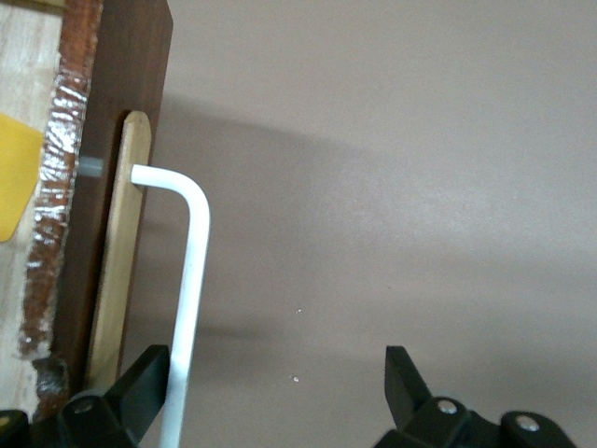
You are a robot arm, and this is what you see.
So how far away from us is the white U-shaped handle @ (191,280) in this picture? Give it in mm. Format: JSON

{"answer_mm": 131}

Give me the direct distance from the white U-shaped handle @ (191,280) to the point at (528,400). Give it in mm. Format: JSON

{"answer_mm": 322}

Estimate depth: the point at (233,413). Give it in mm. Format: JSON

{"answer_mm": 283}

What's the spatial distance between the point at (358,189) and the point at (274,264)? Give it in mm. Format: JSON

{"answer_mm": 92}

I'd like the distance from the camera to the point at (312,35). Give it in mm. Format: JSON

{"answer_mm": 296}

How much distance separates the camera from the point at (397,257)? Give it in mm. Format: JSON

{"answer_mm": 300}

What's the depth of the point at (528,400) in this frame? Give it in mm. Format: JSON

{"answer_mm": 308}

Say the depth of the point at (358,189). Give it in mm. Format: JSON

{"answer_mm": 298}

